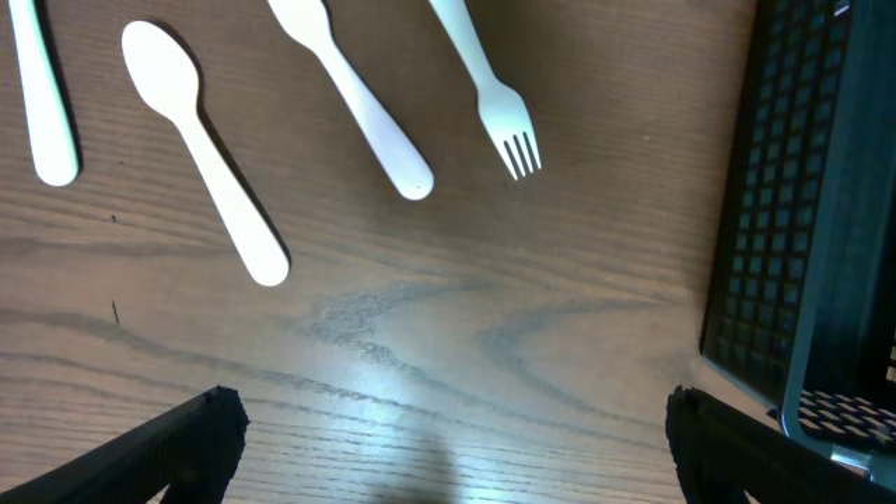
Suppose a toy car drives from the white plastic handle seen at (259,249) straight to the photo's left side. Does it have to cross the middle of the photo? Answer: no
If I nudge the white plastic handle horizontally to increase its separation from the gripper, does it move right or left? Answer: left
